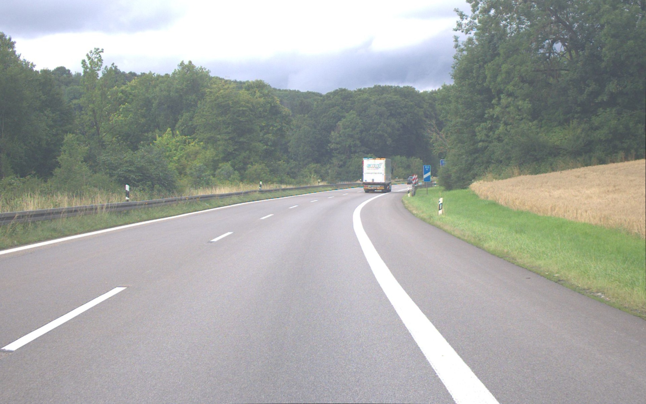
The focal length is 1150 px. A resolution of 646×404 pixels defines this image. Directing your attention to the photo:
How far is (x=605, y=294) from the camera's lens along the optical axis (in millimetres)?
15972

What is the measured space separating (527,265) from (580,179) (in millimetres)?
45847

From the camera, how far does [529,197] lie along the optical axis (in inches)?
2222

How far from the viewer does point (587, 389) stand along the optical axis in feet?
28.4

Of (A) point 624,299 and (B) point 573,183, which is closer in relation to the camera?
(A) point 624,299

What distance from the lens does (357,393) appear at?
835 cm

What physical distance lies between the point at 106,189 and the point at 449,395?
1513 inches

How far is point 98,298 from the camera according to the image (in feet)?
48.6

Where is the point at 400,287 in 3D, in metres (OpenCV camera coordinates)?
(1.16, 1.30, 16.91)

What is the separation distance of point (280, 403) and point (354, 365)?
1.90 meters

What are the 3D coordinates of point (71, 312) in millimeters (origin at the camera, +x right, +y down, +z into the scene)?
(-2845, 1296, 13173)

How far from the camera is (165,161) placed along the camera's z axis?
6245 centimetres

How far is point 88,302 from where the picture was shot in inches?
563

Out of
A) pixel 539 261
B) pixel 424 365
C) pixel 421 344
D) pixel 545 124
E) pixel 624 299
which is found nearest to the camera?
pixel 424 365

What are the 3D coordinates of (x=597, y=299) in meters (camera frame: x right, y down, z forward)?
(3.74, 1.36, 15.59)

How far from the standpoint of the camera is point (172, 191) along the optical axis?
60680 mm

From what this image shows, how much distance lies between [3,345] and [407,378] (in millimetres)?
3962

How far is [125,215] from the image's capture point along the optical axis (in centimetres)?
3898

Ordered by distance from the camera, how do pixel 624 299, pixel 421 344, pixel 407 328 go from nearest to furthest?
pixel 421 344
pixel 407 328
pixel 624 299

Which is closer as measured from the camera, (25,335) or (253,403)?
(253,403)

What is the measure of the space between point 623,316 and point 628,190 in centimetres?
4063

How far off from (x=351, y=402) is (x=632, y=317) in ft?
20.5

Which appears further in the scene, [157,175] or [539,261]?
[157,175]
